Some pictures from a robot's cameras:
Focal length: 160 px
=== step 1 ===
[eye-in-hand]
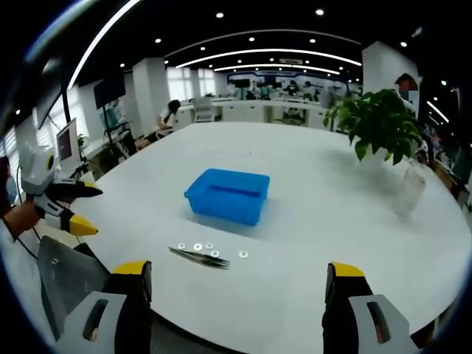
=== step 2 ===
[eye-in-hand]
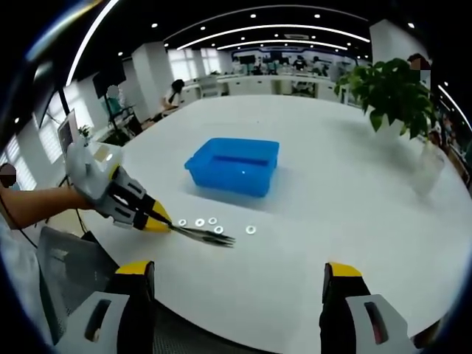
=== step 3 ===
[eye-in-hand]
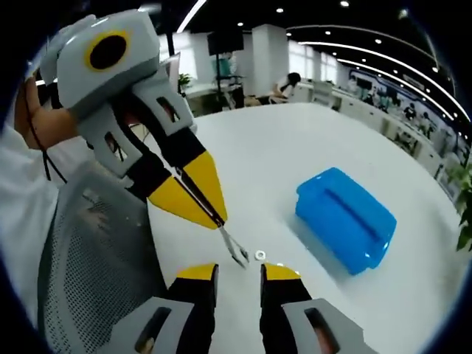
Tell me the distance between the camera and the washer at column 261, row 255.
7.9 inches
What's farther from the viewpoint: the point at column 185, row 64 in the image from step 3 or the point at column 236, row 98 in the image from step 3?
The point at column 185, row 64 in the image from step 3
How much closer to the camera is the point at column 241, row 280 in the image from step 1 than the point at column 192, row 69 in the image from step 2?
167.9 inches
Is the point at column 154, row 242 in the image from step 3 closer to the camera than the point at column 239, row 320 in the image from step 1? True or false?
False
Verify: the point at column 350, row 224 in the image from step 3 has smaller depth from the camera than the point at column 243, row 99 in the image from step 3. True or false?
True
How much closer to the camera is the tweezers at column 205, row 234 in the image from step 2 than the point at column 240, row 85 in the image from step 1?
180.3 inches
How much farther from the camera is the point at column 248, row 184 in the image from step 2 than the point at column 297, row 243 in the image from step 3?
2.1 inches
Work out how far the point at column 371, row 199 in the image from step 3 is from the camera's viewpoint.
7.8 inches
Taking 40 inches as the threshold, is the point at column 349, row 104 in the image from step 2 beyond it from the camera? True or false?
True
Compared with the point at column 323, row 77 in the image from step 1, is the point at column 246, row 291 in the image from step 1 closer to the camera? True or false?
True
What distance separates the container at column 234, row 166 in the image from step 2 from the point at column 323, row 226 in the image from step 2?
9.0 inches
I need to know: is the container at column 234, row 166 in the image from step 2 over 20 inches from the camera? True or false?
False
